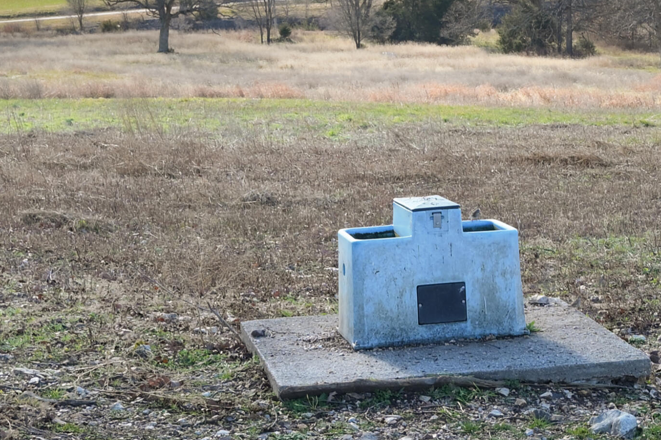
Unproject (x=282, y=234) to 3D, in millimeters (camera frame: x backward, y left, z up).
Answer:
(-10906, 499, -151)

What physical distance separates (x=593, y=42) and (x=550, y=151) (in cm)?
4875

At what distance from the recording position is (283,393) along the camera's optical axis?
605 centimetres

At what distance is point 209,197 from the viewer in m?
13.0

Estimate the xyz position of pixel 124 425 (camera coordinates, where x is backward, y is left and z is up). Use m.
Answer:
(-5.61, 1.10, -1.10)

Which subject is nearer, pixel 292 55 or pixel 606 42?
pixel 292 55

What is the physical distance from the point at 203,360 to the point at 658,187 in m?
8.83

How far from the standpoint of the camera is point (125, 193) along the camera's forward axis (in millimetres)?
13182

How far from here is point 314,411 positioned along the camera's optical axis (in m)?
5.88

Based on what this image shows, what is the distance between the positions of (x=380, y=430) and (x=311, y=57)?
46.8 m

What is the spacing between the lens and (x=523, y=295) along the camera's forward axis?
8045 mm

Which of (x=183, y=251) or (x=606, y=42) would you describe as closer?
(x=183, y=251)

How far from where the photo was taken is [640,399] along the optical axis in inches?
241

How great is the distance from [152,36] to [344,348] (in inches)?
2263

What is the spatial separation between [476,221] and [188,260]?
3.35 metres

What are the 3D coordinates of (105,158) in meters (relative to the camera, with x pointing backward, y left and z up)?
(-16.19, 3.49, 0.96)

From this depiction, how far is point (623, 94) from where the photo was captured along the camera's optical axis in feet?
93.7

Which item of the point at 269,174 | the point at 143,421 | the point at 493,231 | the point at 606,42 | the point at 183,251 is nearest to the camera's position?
the point at 143,421

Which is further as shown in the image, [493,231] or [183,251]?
[183,251]

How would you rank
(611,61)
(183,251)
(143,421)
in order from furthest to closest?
(611,61)
(183,251)
(143,421)

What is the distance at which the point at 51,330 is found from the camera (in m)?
7.27

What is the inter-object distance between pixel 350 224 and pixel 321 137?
8295mm

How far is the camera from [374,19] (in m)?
62.1
